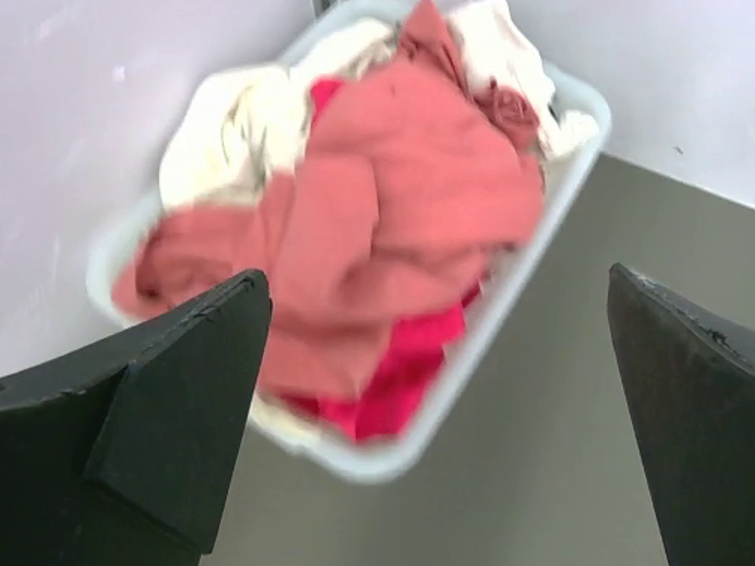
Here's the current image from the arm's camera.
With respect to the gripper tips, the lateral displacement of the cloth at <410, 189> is 1.6 cm to the left.
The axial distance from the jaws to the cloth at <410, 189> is 15.6 cm.
